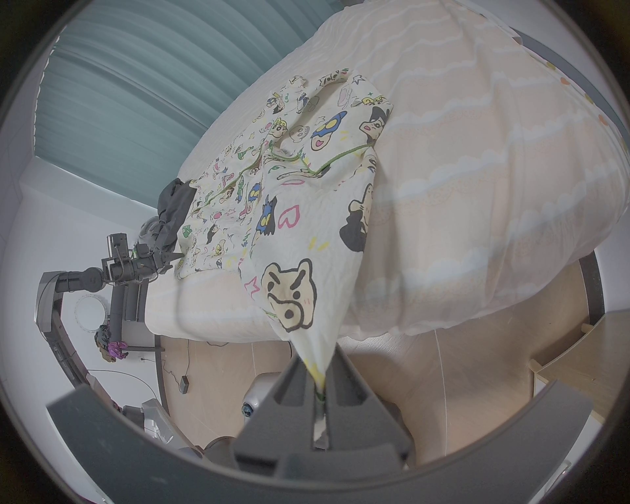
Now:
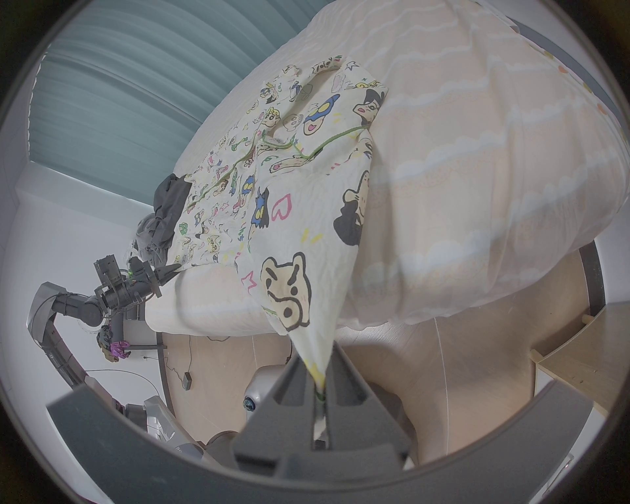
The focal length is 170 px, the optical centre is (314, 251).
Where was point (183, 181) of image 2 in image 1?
[188, 186]
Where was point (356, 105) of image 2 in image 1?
[362, 123]
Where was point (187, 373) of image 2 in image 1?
[184, 377]
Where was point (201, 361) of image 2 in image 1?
[199, 366]
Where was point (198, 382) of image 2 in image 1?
[195, 387]
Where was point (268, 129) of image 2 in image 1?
[275, 139]
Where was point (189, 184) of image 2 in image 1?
[194, 190]
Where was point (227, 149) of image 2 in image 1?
[233, 157]
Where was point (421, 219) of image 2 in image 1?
[423, 236]
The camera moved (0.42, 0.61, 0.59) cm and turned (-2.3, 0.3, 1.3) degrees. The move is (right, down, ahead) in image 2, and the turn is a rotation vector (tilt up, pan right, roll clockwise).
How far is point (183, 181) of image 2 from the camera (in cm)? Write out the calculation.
Match in image 1: (188, 186)
Lens distortion: too large to triangulate
Estimated depth ≈ 51.6 cm
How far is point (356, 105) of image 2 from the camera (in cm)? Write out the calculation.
Match in image 1: (362, 123)
Lens distortion: too large to triangulate
Estimated depth ≈ 13.8 cm
